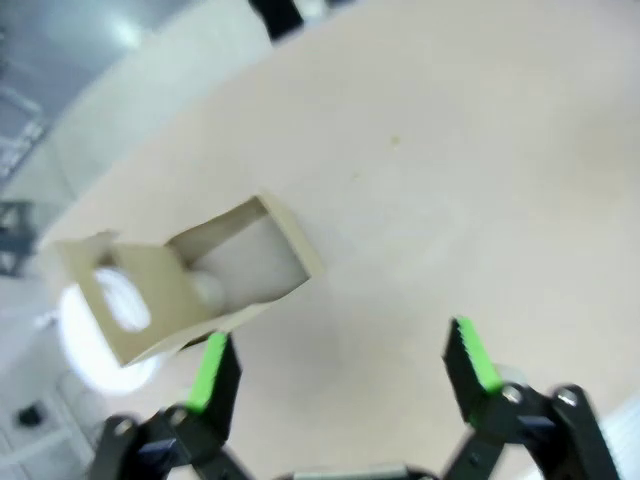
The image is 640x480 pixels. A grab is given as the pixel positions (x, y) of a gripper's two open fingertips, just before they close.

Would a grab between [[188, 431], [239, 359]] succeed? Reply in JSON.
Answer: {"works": false, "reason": "misses"}

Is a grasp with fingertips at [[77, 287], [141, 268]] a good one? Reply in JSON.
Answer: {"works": true}

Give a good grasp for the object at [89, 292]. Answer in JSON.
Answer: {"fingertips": [[215, 196], [244, 243]]}

